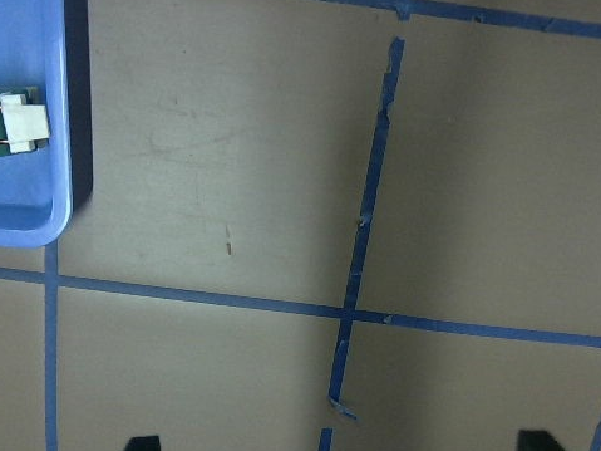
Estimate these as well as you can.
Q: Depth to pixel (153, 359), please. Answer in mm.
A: Around 488 millimetres.
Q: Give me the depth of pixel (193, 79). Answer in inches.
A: Around 16.4 inches.
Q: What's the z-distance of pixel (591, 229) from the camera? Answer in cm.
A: Around 45.7 centimetres.
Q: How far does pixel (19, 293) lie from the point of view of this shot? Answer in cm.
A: Around 46.7 centimetres.
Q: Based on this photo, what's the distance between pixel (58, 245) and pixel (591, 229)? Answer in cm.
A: Around 41.8 centimetres.
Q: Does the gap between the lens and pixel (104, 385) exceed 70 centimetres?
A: No.
